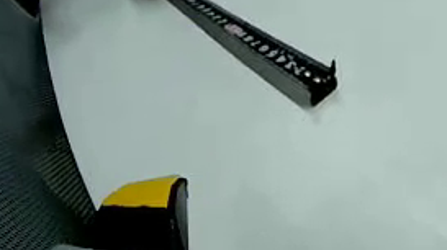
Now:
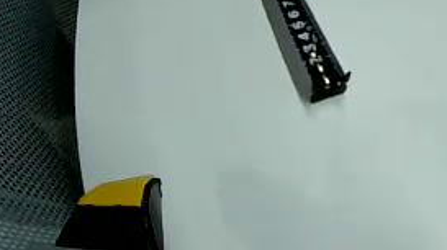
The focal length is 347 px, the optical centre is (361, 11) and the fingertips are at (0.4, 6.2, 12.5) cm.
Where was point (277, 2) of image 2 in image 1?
[245, 45]
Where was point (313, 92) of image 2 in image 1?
[311, 95]
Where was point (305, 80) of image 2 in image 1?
[298, 90]
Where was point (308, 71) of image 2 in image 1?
[299, 80]
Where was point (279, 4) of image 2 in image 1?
[248, 46]
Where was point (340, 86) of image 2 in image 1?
[330, 80]
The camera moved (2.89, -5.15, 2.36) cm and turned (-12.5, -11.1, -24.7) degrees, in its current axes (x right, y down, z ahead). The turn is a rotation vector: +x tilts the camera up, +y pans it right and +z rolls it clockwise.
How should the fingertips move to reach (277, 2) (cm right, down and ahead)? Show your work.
In image 1: (245, 45)
Lens distortion: small
With the camera's turn undone = (245, 45) rotated by (12.5, 11.1, 24.7) degrees = (326, -65)
Parallax in y = -65 - 2 = -67 px
Pixels from centre = -65 - 11 = -76 px
Depth = (focal length * move down - pixels from centre * move ahead) / parallax = (347 * (-5.15) - (-76) * 2.36) / (-67) = (-1787.05 - (-179.36)) / (-67) = -1607.69 / (-67) = 24.0 cm
Right of the camera = (x - centre x) * depth / focal length = (277 - 361) * 24.0 / 347 = -5.8 cm
Down from the camera = (y - centre y) * depth / focal length = (2 - 11) * 24.0 / 347 = -0.6 cm
Offset = (right, down, depth) - fingertips = (-5.8, -0.6, 24.0) - (0.4, 6.2, 12.5) = (-6.2, -6.8, 11.5) cm
If I closed now, would that point be between the fingertips? no
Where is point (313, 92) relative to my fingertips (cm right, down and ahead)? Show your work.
In image 1: (311, 95)
Lens distortion: small
With the camera's turn undone = (311, 95) rotated by (12.5, 11.1, 24.7) degrees = (364, 6)
Parallax in y = 6 - 92 = -86 px
Pixels from centre = 6 - 11 = -5 px
Depth = (focal length * move down - pixels from centre * move ahead) / parallax = (347 * (-5.15) - (-5) * 2.36) / (-86) = (-1787.05 - (-11.8)) / (-86) = -1775.25 / (-86) = 20.6 cm
Right of the camera = (x - centre x) * depth / focal length = (313 - 361) * 20.6 / 347 = -2.8 cm
Down from the camera = (y - centre y) * depth / focal length = (92 - 11) * 20.6 / 347 = 4.8 cm
Offset = (right, down, depth) - fingertips = (-2.8, 4.8, 20.6) - (0.4, 6.2, 12.5) = (-3.2, -1.4, 8.1) cm
If I closed now, would that point be between the fingertips? no
